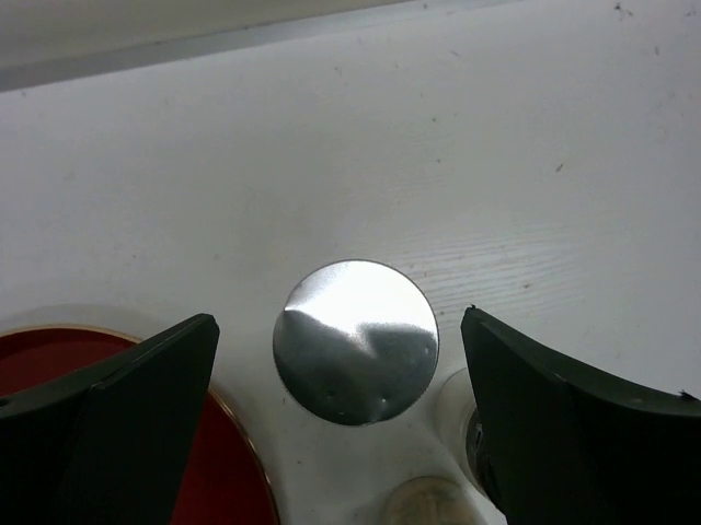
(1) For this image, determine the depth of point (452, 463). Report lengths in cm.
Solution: approx. 27.7 centimetres
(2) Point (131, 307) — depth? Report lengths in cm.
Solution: approx. 30.4 centimetres
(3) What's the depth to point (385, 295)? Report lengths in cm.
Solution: approx. 15.1 centimetres
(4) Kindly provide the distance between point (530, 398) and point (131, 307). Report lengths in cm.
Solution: approx. 28.9 centimetres
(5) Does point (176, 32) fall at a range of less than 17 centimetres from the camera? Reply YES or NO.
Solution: NO
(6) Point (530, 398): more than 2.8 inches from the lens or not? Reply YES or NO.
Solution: YES
